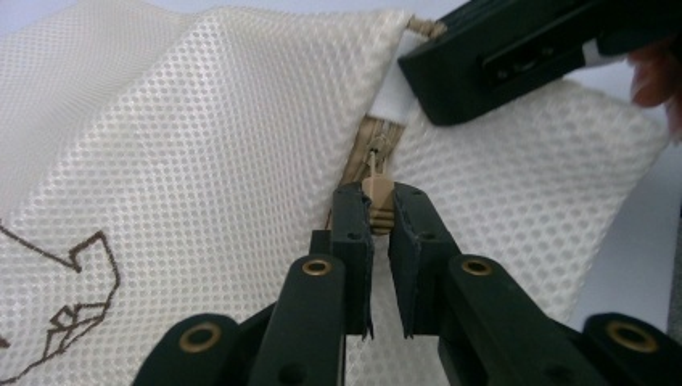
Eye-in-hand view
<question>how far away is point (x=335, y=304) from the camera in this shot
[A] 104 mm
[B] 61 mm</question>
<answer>B</answer>
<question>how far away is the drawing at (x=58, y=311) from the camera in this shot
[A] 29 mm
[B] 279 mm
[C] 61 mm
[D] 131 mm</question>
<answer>D</answer>
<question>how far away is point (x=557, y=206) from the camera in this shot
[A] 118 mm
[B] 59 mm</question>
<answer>A</answer>
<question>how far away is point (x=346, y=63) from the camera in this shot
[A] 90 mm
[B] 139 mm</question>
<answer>B</answer>
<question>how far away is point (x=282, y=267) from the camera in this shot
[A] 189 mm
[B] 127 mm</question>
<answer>B</answer>
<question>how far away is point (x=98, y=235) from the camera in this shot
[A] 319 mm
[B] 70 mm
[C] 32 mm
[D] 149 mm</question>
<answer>D</answer>
